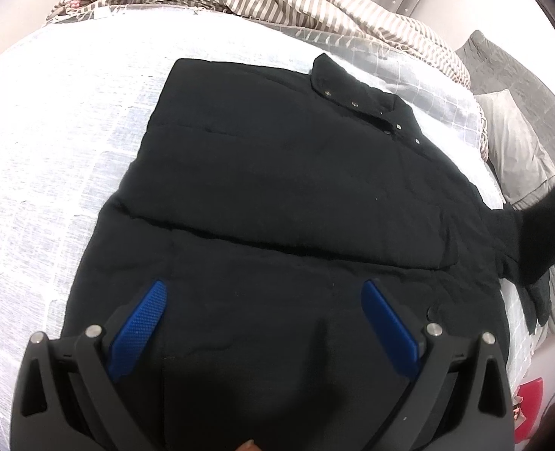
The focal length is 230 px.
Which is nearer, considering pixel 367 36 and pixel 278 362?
pixel 278 362

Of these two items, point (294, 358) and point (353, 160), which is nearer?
point (294, 358)

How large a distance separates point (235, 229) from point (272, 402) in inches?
4.28

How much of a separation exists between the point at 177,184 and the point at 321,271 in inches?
4.48

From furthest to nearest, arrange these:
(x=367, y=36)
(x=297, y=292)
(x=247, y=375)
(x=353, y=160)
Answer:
(x=367, y=36) > (x=353, y=160) > (x=297, y=292) > (x=247, y=375)

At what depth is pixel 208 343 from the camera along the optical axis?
11.2 cm

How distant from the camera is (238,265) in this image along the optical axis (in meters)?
0.14

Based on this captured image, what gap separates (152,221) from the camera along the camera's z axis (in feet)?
0.43

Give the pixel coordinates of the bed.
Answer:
(45,166)

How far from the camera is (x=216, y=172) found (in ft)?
0.48

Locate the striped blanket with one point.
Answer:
(272,11)

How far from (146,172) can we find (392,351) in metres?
0.17

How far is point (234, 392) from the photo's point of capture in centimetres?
10.1

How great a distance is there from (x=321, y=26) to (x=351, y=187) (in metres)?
0.53

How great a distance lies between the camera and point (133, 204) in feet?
0.42

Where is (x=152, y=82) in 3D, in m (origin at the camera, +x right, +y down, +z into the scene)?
(-0.144, -0.166, 0.204)

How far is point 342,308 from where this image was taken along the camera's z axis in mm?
151

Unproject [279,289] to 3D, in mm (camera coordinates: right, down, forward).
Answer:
(1, 41, 144)

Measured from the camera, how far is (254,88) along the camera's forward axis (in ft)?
0.65
